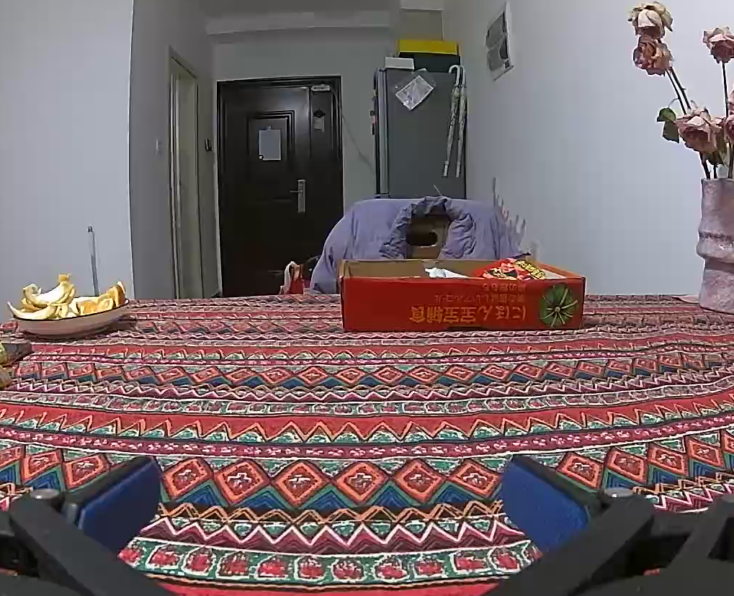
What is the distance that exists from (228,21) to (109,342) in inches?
181.77

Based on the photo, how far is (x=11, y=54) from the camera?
8.312 ft

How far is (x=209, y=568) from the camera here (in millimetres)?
215

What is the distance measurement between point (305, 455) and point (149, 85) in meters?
3.319

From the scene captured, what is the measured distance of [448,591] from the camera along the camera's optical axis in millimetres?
206

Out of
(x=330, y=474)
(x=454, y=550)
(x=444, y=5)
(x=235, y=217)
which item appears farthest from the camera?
(x=235, y=217)

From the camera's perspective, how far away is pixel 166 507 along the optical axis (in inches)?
10.68

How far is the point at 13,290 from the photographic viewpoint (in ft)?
9.170

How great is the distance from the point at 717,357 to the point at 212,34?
197.24 inches

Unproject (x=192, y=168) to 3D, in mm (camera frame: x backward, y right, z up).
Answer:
(-4258, -1442, 1103)

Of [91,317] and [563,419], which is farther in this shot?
[91,317]

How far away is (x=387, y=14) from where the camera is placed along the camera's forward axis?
4.412m

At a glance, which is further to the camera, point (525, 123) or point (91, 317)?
point (525, 123)

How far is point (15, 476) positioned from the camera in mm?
283

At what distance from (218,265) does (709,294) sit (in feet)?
15.322

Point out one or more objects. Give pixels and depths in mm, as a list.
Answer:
- long table (409, 417): 408 mm
- red cardboard snack box (462, 304): 682 mm
- grey fridge (421, 131): 3280 mm
- dark door (280, 181): 4990 mm
- purple garment (361, 235): 1570 mm
- patterned worktop (374, 412): 420 mm

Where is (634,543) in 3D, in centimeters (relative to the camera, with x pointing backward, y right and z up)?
(-7.9, 4.8, -4.2)

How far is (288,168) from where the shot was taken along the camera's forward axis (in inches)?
195.91
